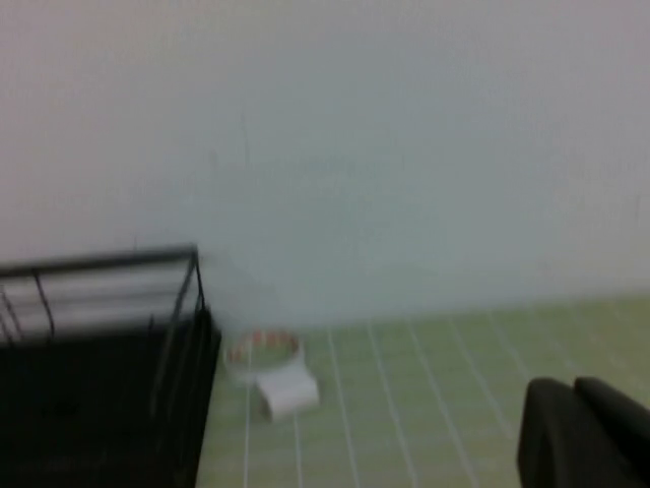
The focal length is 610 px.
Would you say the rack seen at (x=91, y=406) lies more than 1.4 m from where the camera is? No.
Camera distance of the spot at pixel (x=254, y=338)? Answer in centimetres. About 72.5 cm.
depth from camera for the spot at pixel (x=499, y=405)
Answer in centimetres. About 59.4 cm.
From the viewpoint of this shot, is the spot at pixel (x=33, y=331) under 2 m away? Yes.
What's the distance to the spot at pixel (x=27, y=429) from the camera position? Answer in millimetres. About 593 mm.
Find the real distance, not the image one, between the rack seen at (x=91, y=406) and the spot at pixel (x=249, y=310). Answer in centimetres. About 20.4 cm.
